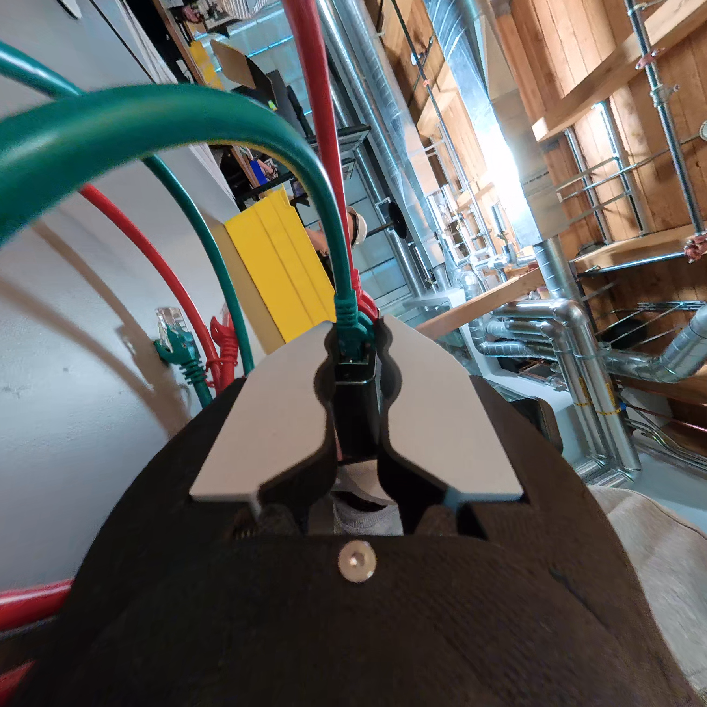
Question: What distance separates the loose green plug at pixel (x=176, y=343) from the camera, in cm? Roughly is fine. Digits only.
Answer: 15

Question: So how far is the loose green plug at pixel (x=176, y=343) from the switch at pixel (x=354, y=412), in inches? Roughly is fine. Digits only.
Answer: 4

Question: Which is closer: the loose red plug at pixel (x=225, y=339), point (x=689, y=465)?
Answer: loose red plug at pixel (x=225, y=339)

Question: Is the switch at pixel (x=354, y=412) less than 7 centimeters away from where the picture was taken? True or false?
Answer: False.

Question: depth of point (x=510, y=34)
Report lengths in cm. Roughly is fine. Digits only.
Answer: 280

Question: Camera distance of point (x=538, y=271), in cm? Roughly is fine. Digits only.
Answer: 312

